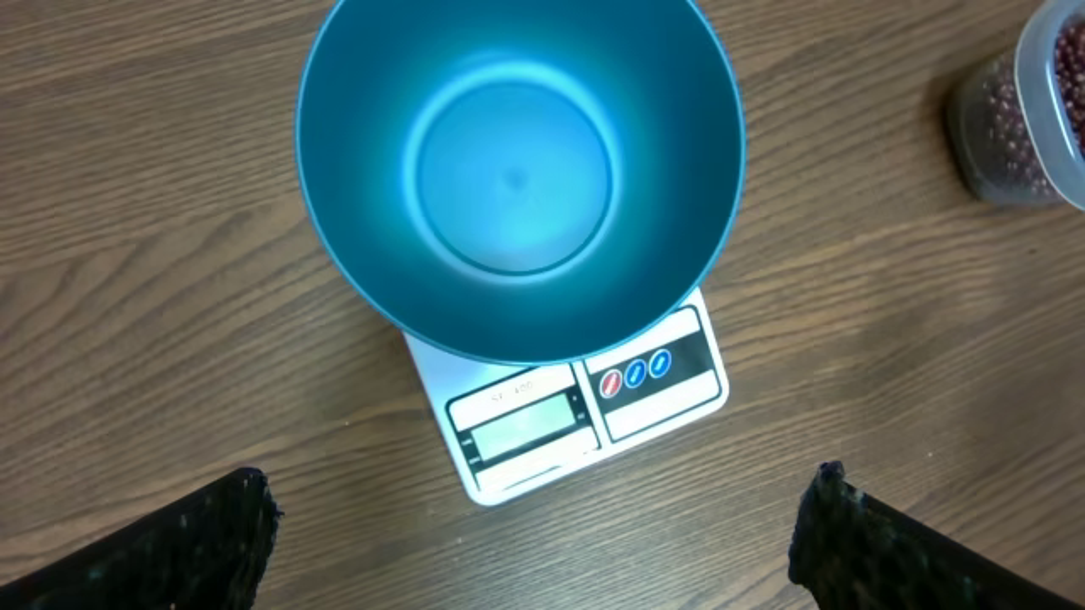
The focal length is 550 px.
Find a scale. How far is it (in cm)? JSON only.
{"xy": [533, 421], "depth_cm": 28.5}
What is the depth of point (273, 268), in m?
0.287
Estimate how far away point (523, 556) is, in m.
0.302
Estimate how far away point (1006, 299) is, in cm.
34.5
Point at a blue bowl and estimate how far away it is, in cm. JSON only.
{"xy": [521, 127], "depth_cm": 26.5}
